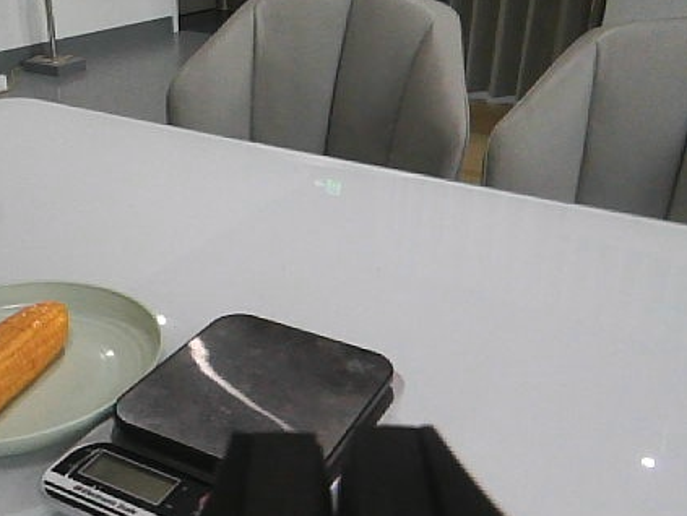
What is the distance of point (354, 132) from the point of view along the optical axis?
1282 mm

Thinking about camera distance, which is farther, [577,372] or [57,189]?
[57,189]

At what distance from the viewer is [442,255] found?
763 mm

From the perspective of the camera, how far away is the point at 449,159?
1.132 metres

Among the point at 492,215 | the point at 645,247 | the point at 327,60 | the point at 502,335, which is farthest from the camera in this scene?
the point at 327,60

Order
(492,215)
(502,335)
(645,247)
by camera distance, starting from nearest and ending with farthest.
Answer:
(502,335), (645,247), (492,215)

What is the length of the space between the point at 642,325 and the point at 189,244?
0.408 m

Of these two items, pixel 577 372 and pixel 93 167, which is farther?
pixel 93 167

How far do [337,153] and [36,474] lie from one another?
3.002 ft

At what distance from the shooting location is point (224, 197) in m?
0.872

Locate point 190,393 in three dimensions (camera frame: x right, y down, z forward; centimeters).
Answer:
(-9.3, 8.3, 48.2)

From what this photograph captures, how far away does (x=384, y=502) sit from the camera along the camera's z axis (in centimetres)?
9.4

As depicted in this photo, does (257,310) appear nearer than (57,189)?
Yes

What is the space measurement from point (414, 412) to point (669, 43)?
2.647 ft

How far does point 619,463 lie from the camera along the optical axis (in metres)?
0.506

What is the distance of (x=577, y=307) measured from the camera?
2.246 feet

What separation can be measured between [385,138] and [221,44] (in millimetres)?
303

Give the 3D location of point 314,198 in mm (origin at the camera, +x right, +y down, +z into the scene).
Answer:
(-32, -65, 879)

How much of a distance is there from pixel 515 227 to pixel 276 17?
0.639 m

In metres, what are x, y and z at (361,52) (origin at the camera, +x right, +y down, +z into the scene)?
(0.028, -0.322, 1.263)

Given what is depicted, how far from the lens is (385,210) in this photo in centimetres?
86.0

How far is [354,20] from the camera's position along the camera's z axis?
127.3 centimetres

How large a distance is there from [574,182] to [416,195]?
0.353 m
